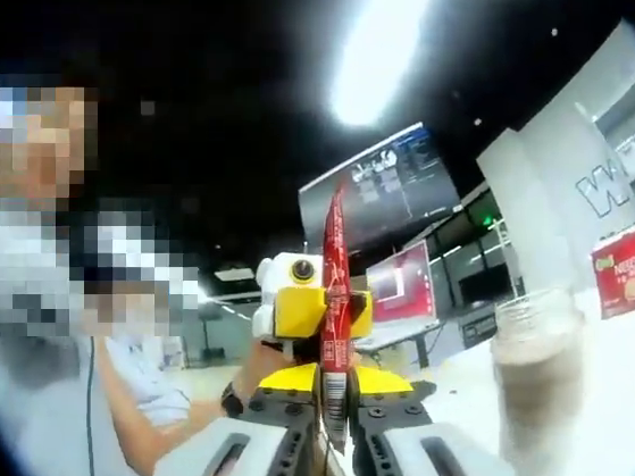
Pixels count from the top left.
Prompt: Can you tell me whether point (406, 287) or point (506, 100) is closer to the camera?
Response: point (406, 287)

Prompt: Not the pixel distance, the real one: how far is point (360, 95) from point (506, 100)? I need it in meters.
Response: 1.70 metres

Prompt: Is point (491, 157) or is point (527, 307) the farther one from the camera?
Response: point (491, 157)

